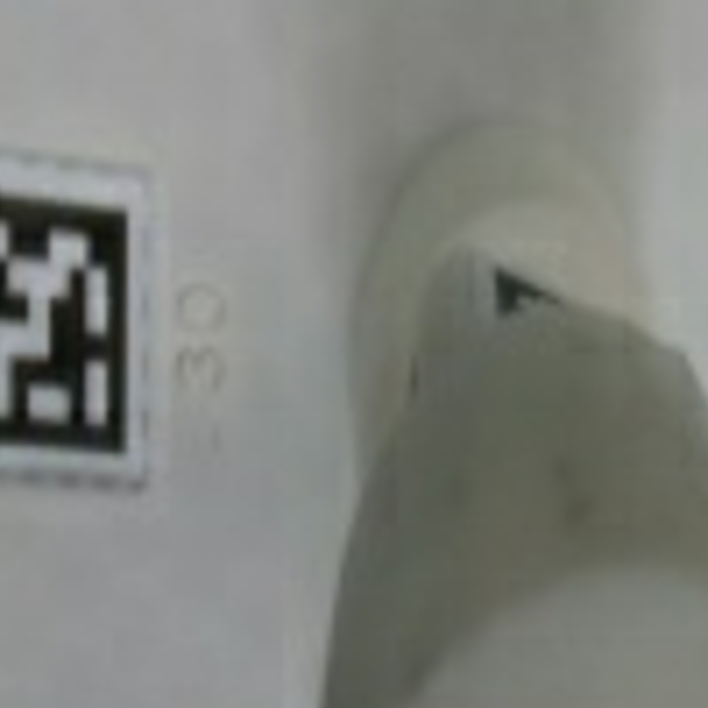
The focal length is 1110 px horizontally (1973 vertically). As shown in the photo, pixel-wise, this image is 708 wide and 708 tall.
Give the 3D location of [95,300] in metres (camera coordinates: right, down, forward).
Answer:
(-0.035, -0.004, 0.162)

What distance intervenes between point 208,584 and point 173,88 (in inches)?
1.65

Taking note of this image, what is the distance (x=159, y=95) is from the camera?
157 mm

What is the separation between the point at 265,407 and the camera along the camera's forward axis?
0.543 ft

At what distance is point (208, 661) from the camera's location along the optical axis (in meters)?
0.17

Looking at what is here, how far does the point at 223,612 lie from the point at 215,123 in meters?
0.04

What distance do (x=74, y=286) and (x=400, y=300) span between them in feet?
0.15

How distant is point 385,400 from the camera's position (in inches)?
6.33

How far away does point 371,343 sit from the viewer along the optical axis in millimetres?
161

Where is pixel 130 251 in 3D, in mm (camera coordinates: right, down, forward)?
(-30, -8, 161)

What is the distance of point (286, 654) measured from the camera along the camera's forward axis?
173mm

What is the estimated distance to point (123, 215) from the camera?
0.16 metres

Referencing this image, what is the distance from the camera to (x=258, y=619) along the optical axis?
172 mm

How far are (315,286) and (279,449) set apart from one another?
0.049 feet

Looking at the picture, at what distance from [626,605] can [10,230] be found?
0.11m

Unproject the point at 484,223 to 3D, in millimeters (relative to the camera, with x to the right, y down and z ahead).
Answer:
(18, -10, 157)

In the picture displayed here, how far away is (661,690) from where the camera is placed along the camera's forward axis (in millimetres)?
69
